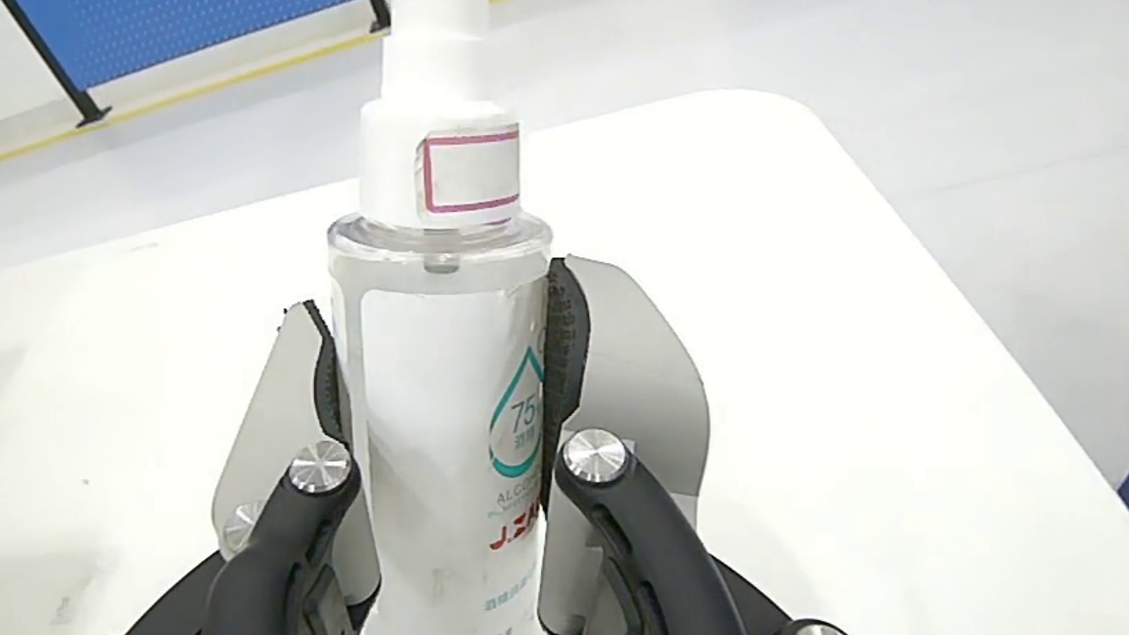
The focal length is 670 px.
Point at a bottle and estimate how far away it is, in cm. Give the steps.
Location: (437, 270)
Edges: (333, 311), (544, 311)
Apparent size = 544 − 333 = 211 px
Real size ≈ 3.3 cm
Depth = focal length × real size ÷ apparent size = 670 × 3.3 ÷ 211 = 10.5 cm
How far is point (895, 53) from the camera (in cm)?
155.3
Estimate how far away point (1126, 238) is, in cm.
98.9
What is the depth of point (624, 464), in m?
0.084
